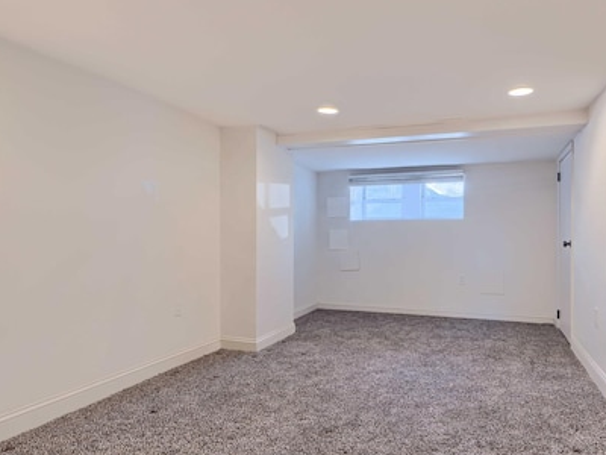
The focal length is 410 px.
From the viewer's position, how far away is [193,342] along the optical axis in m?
3.45

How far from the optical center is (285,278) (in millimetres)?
4092

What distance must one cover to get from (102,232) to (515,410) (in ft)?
8.94

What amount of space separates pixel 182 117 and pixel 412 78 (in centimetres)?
181

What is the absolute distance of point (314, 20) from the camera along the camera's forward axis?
185cm

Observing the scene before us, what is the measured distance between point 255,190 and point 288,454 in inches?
88.5

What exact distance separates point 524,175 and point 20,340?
489 cm

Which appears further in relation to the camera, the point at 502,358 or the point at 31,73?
the point at 502,358

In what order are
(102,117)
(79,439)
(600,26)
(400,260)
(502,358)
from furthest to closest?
(400,260) → (502,358) → (102,117) → (79,439) → (600,26)

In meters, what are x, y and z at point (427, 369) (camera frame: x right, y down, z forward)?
(0.98, 1.10, 3.11)

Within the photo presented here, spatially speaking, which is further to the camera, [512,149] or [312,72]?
[512,149]

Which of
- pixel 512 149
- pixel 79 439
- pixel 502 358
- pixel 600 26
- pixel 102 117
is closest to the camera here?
pixel 600 26

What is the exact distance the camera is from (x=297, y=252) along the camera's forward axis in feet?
17.3

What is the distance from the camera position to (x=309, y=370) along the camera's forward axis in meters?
3.12

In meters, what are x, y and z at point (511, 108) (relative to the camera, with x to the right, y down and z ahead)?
(1.58, -0.89, 3.03)

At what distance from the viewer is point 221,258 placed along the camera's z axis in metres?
3.76

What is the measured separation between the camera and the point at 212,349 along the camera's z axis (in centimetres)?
365

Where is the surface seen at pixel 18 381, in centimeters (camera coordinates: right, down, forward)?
(-144, 79, 222)

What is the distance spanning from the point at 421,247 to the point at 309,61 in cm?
347

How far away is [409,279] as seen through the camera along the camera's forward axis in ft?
17.2

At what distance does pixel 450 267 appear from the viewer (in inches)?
198

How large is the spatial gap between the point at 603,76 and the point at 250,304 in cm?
303

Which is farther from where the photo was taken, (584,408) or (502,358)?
(502,358)
